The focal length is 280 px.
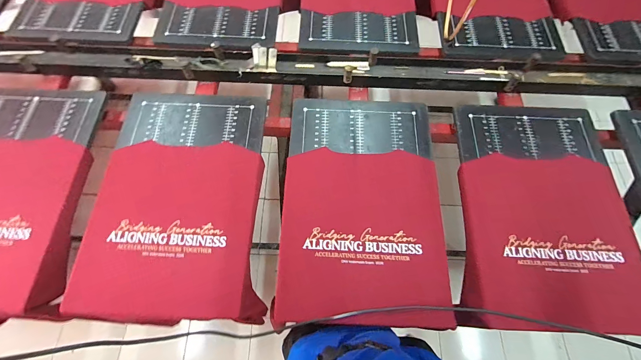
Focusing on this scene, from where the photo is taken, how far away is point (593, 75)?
93.0cm

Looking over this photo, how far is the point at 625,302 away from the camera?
68.0 centimetres

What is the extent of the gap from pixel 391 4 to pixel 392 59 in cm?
31.2

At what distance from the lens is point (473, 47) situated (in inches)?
36.57

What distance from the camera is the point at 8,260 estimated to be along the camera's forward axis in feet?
3.222

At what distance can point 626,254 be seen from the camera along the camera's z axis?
2.296 feet

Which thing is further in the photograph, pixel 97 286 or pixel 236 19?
pixel 236 19

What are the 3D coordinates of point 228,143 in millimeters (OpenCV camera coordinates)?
(-263, -103, 794)

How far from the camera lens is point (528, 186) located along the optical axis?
2.522 ft

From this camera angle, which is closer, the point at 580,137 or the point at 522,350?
the point at 580,137

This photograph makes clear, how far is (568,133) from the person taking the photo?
32.40 inches

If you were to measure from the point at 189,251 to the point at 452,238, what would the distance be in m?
1.356

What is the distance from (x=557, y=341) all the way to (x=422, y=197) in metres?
1.417

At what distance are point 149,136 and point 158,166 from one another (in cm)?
10.4

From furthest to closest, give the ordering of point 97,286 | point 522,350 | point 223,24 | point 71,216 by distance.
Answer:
point 522,350 → point 223,24 → point 71,216 → point 97,286

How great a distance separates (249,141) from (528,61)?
90.8cm

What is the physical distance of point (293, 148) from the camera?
0.779 metres

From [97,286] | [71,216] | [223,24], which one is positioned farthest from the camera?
[223,24]

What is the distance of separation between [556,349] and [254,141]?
179.8cm

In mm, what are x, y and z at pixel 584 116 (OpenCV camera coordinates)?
(789, -191, 834)

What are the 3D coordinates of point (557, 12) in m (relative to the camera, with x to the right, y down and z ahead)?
(0.966, -0.683, 1.139)

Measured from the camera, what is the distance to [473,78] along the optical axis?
0.864 m

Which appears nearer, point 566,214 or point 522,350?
point 566,214
